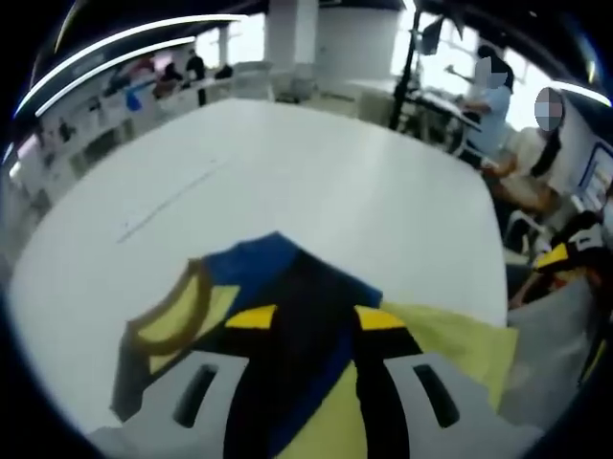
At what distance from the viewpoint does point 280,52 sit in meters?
2.928

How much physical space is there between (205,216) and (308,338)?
22.3 cm

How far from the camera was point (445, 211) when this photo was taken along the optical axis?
12.56 inches

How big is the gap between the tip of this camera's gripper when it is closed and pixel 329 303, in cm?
7.1

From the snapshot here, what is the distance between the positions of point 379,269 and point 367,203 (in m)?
0.121

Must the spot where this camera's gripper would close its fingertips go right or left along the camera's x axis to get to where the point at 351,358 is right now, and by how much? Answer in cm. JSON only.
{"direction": "right", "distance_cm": 3.7}

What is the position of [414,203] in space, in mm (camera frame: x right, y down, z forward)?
(178, -37, 328)

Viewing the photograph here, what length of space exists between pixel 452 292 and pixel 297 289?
0.198m

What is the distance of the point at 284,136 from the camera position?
485mm

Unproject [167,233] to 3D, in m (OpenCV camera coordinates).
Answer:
(-0.216, 0.014, 0.245)

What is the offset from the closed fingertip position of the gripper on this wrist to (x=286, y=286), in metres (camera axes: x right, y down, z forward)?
(-0.025, 0.014, 0.079)

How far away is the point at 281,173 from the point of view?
36.1cm

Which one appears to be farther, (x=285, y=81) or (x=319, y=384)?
(x=285, y=81)

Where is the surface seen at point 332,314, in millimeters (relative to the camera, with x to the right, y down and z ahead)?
(18, 85, 179)

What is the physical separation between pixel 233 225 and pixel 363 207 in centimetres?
19.5

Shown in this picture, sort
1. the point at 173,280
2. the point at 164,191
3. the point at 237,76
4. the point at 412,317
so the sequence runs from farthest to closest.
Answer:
the point at 237,76 → the point at 164,191 → the point at 173,280 → the point at 412,317

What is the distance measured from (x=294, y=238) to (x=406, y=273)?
149 millimetres

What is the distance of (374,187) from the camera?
348 millimetres

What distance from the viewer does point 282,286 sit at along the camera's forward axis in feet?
0.666

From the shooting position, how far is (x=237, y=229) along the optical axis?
0.862 feet

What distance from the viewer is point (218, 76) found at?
6.296ft

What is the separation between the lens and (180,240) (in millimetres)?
240

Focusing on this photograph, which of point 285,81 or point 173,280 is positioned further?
point 285,81

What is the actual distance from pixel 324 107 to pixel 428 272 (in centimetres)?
369.4

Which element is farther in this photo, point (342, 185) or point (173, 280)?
point (342, 185)

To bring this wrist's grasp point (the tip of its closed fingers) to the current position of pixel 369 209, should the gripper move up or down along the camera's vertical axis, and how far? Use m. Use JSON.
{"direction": "up", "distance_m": 0.072}

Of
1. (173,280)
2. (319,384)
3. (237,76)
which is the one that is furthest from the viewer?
(237,76)
